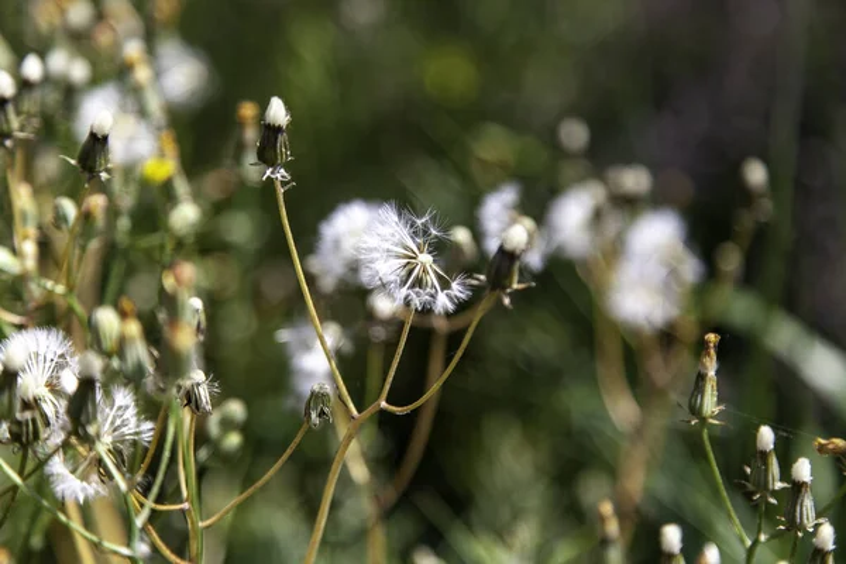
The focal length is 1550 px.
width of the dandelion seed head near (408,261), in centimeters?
Approx. 2.2 cm.

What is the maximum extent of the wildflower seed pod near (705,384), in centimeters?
Approx. 1.6 cm.

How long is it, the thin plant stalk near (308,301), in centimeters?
Approx. 4.4 cm.

